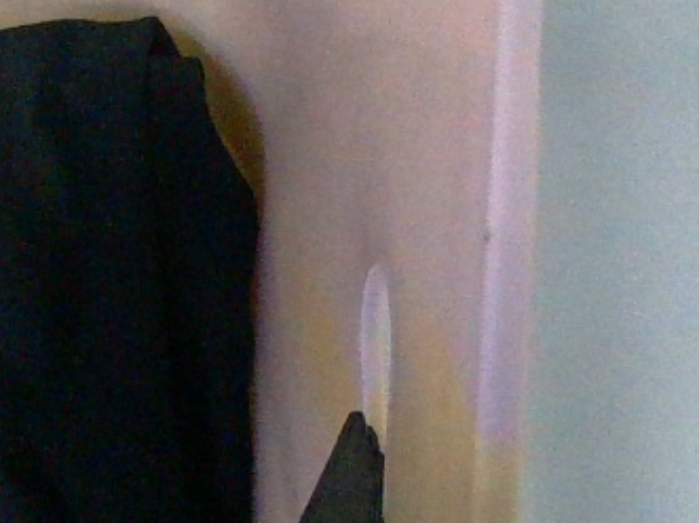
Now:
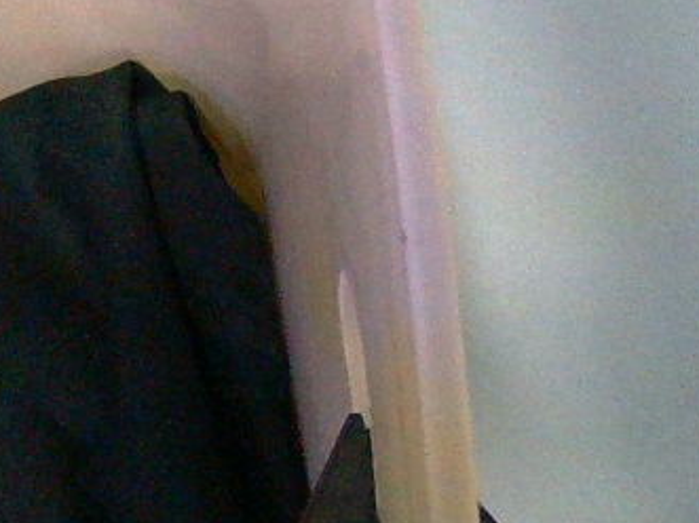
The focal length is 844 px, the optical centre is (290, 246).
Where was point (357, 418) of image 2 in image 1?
on the gripper
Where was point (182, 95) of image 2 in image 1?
moved
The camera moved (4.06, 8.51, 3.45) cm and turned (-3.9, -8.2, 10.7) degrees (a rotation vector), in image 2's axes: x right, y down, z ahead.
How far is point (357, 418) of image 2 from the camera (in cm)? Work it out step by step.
In image 1: it moves with the camera, so can't triangulate
Depth by eye ≈ 9.6 cm
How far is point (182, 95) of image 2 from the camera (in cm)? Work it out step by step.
In image 1: it moved, so can't triangulate
Depth by eye ≈ 20.5 cm
